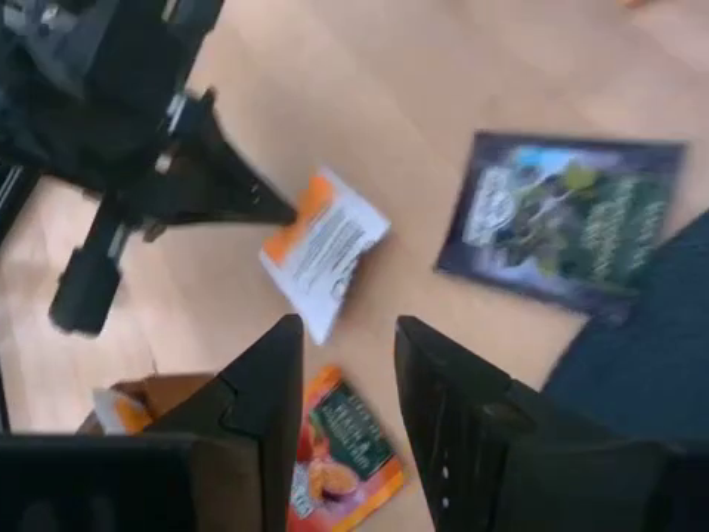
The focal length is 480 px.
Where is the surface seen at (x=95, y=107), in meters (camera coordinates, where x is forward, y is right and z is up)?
(0.170, -0.098, 0.060)

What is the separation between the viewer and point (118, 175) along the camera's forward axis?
0.196 m

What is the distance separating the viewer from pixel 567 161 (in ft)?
0.634

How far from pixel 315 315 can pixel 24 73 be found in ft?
0.541

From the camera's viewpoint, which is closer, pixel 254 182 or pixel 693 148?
pixel 693 148

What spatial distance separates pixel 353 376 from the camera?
235mm

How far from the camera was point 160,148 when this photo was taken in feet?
0.677

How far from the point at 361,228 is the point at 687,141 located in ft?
0.431

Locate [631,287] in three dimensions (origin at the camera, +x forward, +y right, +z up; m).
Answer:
(0.178, 0.097, -0.007)

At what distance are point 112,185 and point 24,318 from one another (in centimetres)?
35.6

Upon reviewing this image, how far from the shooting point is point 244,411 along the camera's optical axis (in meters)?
0.063

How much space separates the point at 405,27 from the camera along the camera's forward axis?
0.801ft

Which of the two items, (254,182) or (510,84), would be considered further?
(254,182)

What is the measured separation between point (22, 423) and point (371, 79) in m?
0.444

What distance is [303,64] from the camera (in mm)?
280

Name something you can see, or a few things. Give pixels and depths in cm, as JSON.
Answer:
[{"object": "dark teal packet", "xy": [567, 220], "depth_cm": 19.0}]

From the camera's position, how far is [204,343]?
298 mm

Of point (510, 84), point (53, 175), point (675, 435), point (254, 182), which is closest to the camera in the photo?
point (675, 435)
